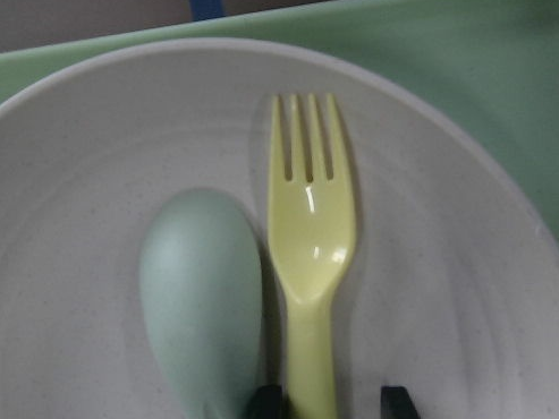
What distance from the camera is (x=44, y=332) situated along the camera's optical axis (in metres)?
0.164

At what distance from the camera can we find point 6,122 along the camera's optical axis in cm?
14.1

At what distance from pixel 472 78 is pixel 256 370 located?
0.108 metres

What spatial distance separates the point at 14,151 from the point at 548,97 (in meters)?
0.155

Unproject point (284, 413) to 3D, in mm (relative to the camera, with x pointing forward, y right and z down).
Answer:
(150, 1, 59)

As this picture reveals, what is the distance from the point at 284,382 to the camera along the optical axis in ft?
0.507

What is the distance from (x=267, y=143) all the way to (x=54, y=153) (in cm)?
6.0

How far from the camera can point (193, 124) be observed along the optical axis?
155 mm

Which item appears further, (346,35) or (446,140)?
(346,35)

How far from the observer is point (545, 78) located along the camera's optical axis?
0.157m

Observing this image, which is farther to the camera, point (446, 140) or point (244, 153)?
point (244, 153)

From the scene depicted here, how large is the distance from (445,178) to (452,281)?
3.1cm

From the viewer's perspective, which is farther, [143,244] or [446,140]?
[143,244]

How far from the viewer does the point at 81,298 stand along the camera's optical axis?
164 millimetres

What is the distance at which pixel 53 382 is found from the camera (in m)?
0.164

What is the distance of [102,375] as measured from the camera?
16.5 cm

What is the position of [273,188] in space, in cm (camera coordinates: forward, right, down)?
(15.2, -0.2, -0.6)

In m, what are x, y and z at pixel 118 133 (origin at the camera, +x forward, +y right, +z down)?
(0.154, -0.046, -0.022)

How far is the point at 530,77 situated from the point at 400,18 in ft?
0.140

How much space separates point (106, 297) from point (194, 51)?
0.261 ft

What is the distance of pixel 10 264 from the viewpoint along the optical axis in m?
0.159
